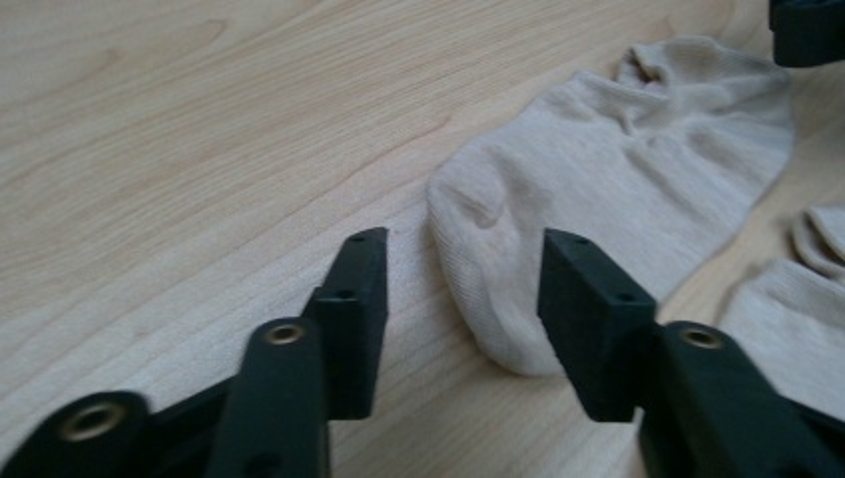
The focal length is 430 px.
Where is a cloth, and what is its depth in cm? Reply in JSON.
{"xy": [784, 317], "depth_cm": 13.0}
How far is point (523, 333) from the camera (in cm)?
10.1
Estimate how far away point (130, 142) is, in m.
0.144
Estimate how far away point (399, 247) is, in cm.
13.3
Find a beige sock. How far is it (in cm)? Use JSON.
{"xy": [634, 162], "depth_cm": 15.8}
